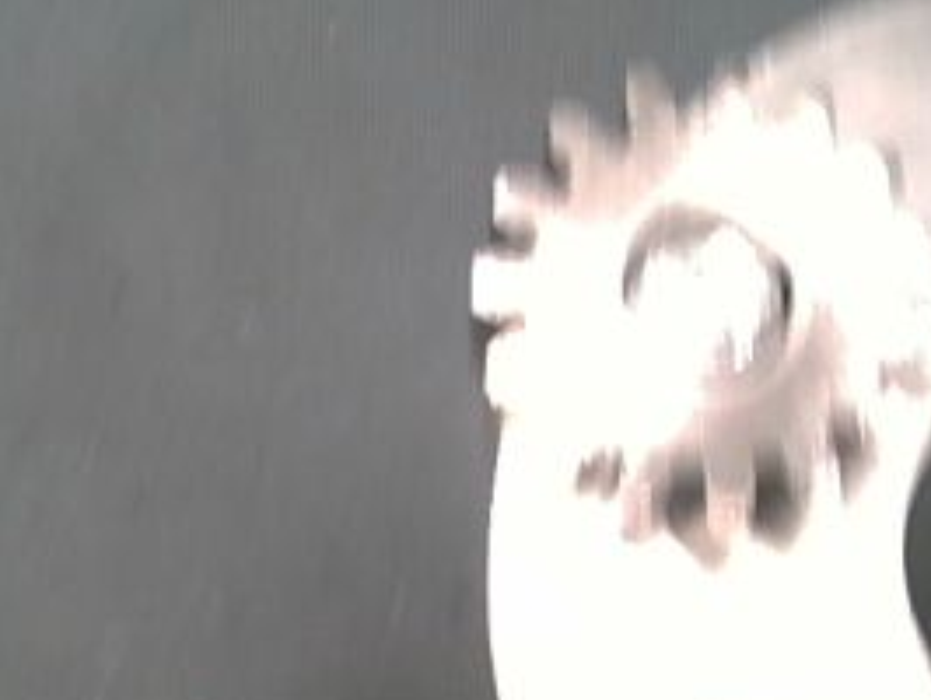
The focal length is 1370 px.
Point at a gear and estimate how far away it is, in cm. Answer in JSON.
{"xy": [705, 295], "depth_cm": 12.1}
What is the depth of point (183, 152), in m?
0.154
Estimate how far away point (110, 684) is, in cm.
14.3
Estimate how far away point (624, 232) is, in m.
0.145
